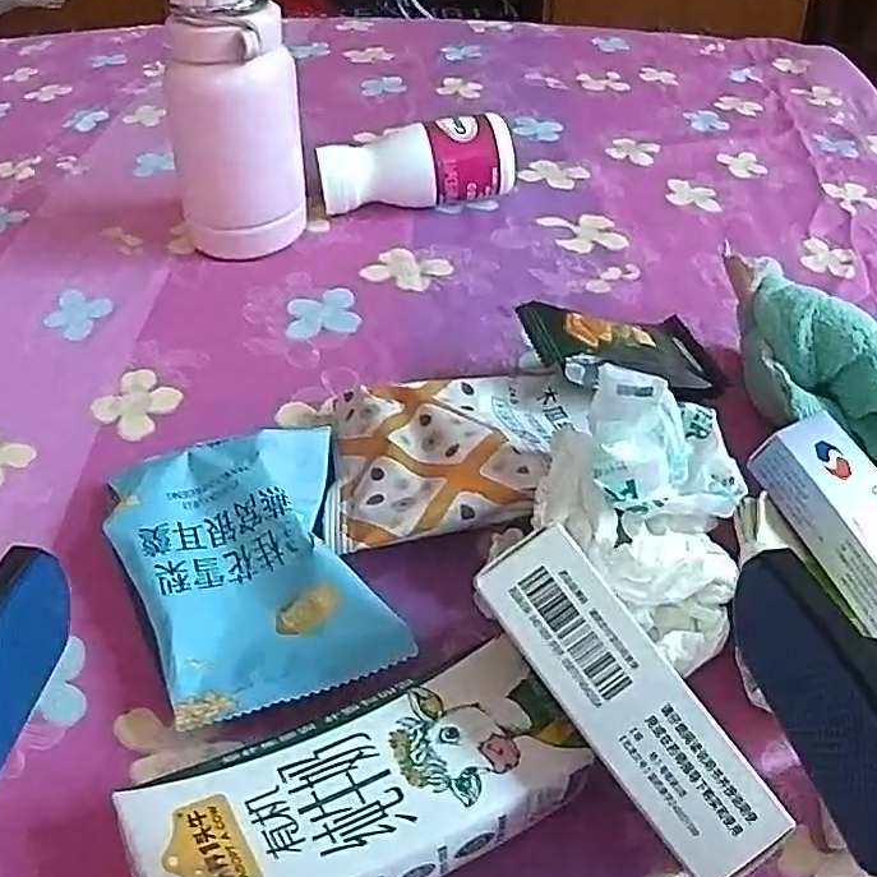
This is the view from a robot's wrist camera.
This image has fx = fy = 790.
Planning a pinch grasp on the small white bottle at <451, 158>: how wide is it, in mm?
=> Probably around 47 millimetres.
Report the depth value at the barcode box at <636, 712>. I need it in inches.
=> Depth: 6.4 inches.
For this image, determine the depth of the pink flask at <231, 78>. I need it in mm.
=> I'd say 350 millimetres.
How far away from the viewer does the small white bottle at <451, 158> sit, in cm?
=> Close to 42.0 centimetres.
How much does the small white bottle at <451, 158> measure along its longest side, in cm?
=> Probably 10.8 centimetres.
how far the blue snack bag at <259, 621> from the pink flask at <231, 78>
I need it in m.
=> It's about 0.243 metres.
